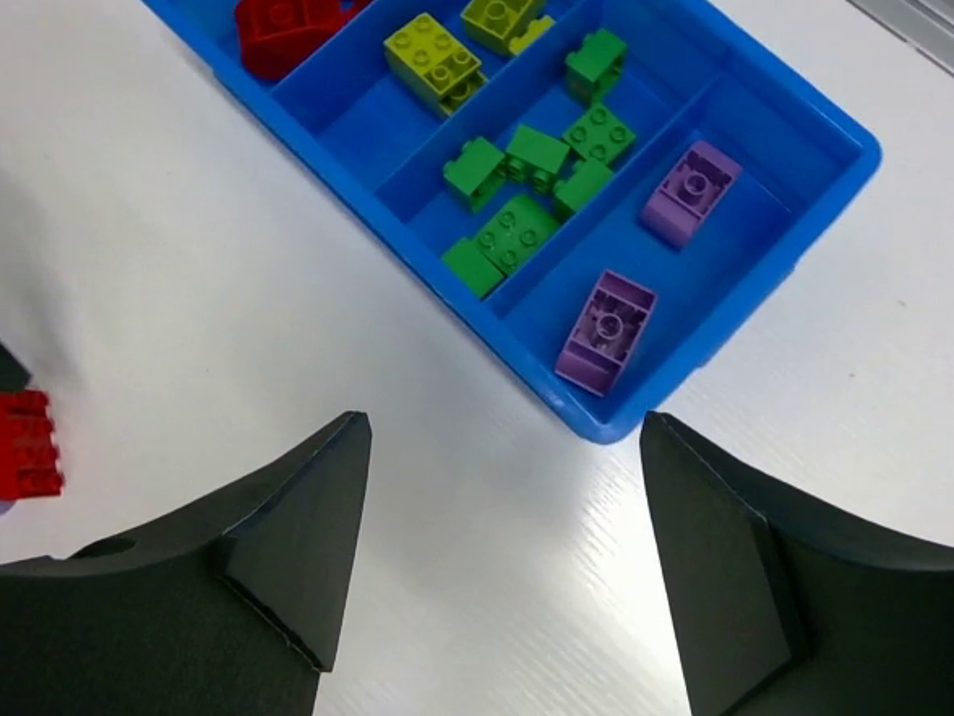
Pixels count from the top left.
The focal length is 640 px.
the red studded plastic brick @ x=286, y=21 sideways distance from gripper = left: 12.5 centimeters
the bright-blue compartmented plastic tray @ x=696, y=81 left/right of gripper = right
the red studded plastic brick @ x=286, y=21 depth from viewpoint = 36.0 centimeters
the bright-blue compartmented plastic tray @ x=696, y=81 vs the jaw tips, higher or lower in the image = higher
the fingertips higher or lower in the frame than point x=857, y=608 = higher
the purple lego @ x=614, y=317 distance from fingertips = 18.6 centimeters
